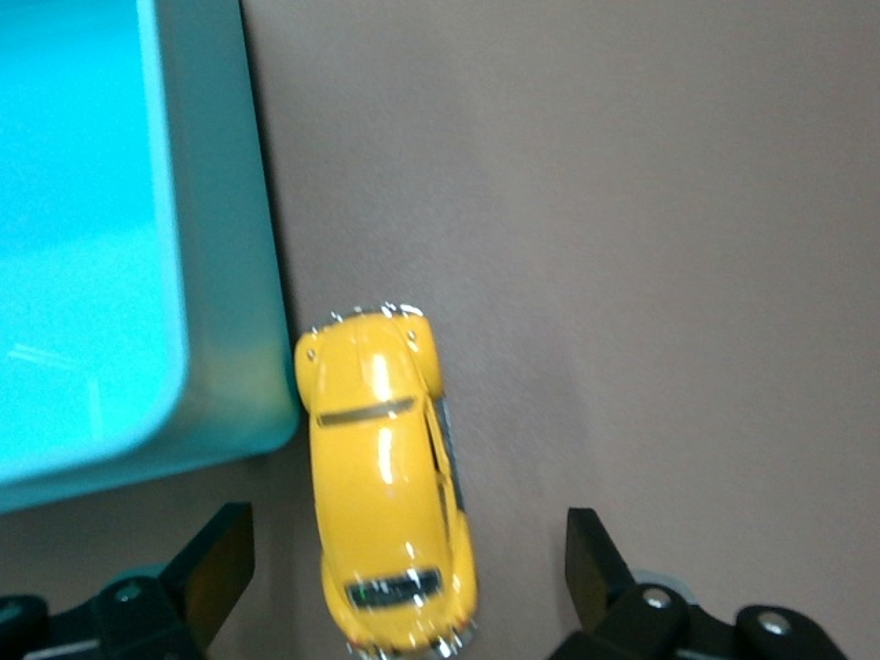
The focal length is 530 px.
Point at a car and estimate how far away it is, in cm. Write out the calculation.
Position in the image: (399, 569)
Edge pixels: (314, 492), (455, 475)
Apparent span = √((455 - 314)² + (492 - 475)²) = 142 px
Physical span ≈ 4.2 cm
Depth = focal length × physical span / apparent span = 530 × 4.2 / 142 = 15.7 cm
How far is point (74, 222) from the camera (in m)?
0.213
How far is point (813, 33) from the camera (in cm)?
22.9
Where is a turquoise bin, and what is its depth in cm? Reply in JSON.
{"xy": [145, 343], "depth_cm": 19.9}
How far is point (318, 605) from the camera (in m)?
0.177
